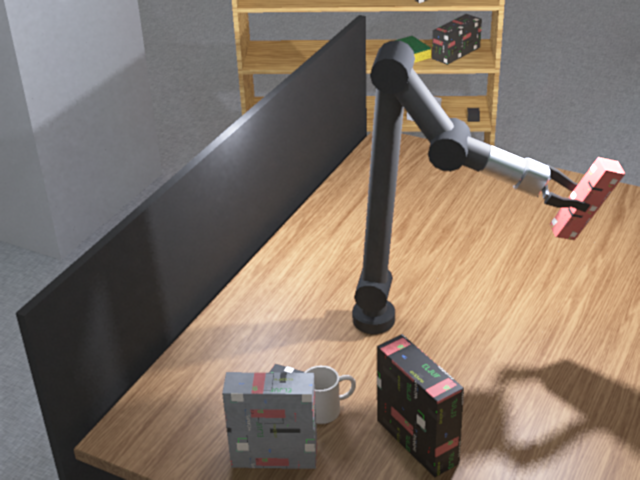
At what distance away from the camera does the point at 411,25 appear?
500.5 cm

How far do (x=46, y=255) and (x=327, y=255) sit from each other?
145.0 centimetres

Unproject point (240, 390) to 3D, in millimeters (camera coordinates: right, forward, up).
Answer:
(-140, 1866, -265)

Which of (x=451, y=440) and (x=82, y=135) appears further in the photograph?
(x=82, y=135)

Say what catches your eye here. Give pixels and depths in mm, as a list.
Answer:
- box (588, 194): 1975 mm

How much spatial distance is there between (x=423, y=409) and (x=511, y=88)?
2.816 metres

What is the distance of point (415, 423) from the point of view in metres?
1.922

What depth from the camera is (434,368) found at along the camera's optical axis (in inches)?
74.40

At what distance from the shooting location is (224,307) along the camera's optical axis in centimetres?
235.7

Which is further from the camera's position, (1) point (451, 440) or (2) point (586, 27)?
(2) point (586, 27)

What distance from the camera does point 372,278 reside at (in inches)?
86.53

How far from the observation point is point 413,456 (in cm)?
197.7

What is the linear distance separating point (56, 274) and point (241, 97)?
858 mm

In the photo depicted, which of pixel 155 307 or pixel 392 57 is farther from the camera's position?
pixel 155 307

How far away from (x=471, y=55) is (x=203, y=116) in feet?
4.632

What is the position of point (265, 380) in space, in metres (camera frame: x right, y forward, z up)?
(-0.097, 1.885, -0.250)

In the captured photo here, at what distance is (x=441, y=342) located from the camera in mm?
2237

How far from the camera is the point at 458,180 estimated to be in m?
2.748
